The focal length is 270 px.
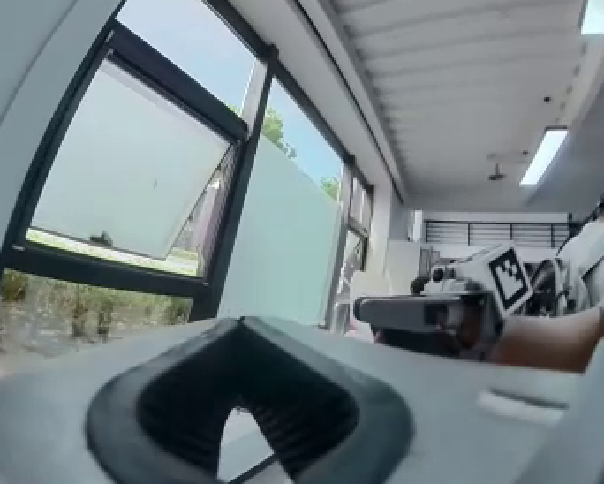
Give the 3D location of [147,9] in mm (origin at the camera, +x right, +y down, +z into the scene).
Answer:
(-629, -997, 746)

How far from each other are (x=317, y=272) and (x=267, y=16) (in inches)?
81.36

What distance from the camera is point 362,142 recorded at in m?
2.628

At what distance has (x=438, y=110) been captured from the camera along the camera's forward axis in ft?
7.587

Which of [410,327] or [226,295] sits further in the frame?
[226,295]

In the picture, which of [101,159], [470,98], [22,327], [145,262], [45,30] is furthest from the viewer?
[470,98]

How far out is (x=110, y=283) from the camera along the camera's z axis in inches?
31.75

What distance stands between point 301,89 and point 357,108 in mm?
563

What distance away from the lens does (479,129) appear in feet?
8.106

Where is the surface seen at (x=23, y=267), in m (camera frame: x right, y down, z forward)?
(-0.797, 0.118, 0.532)

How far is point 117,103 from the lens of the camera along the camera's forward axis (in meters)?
0.827

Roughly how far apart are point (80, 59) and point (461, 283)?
0.815 meters

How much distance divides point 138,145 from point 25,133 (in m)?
0.705

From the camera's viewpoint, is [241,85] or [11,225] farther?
[241,85]

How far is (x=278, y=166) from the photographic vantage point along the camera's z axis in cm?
176.3

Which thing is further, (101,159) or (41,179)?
(101,159)

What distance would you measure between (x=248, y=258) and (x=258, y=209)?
0.309 meters

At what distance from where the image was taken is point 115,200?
3.161 feet

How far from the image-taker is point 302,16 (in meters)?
1.234

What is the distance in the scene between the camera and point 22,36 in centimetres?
25.7

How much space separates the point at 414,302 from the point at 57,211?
1161 mm

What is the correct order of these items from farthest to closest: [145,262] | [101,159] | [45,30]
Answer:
1. [145,262]
2. [101,159]
3. [45,30]

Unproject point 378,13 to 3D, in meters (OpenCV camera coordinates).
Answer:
(0.587, -1.453, 1.379)
